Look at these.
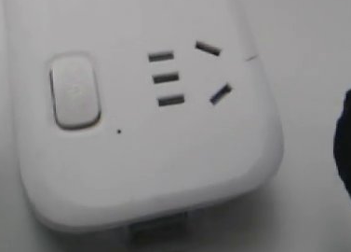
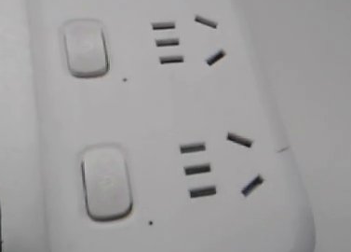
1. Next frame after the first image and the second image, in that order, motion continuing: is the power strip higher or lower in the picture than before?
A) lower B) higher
A) lower
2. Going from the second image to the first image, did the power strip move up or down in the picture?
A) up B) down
A) up
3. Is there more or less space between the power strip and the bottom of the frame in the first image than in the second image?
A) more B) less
A) more
